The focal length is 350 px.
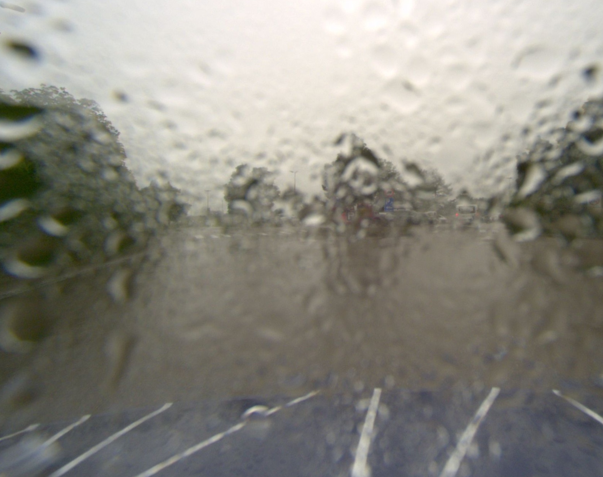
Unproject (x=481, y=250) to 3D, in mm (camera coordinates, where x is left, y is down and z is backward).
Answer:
(-7059, 524, -12515)

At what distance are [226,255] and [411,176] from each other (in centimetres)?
5738

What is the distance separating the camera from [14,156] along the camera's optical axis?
13.7 metres

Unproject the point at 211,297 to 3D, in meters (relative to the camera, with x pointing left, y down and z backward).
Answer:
(1.66, 1.15, -7.71)

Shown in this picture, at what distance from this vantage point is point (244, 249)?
17230mm

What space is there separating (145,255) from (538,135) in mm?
26911

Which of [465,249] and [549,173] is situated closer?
[465,249]

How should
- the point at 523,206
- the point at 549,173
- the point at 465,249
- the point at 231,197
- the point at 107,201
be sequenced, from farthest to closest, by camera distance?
the point at 231,197 → the point at 549,173 → the point at 523,206 → the point at 107,201 → the point at 465,249

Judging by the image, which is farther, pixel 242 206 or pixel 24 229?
pixel 242 206

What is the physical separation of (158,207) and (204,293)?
18970 millimetres

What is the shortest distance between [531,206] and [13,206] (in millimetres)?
22641

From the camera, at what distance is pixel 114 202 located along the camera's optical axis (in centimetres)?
1585

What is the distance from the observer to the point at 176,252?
55.0 feet

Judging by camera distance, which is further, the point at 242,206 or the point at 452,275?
the point at 242,206

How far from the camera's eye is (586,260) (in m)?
8.92

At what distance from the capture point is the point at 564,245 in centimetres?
1264

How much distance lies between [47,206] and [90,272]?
2282 millimetres

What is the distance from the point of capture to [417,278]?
8.20m

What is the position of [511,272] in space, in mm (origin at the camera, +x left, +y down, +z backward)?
(-5324, 913, -7992)

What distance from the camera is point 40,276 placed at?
38.2 feet

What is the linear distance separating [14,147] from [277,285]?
1133cm

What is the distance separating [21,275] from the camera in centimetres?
1099

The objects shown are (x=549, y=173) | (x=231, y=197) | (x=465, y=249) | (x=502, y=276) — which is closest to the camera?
(x=502, y=276)
